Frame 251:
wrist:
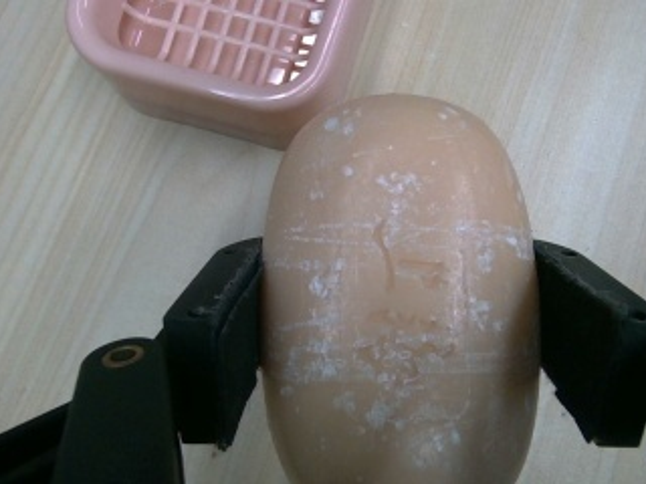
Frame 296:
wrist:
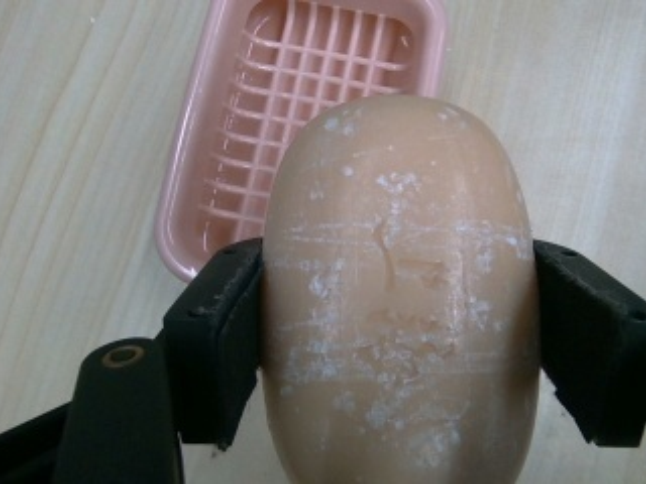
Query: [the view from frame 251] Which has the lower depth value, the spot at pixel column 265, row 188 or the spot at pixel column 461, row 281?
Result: spot at pixel column 461, row 281
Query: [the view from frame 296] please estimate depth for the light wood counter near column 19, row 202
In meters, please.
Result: 0.191
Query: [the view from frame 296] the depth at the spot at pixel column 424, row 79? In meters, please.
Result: 0.149
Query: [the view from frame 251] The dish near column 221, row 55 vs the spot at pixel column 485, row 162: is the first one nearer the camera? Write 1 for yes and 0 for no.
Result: 0
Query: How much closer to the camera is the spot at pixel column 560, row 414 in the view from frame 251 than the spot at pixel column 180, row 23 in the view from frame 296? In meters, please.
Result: 0.046
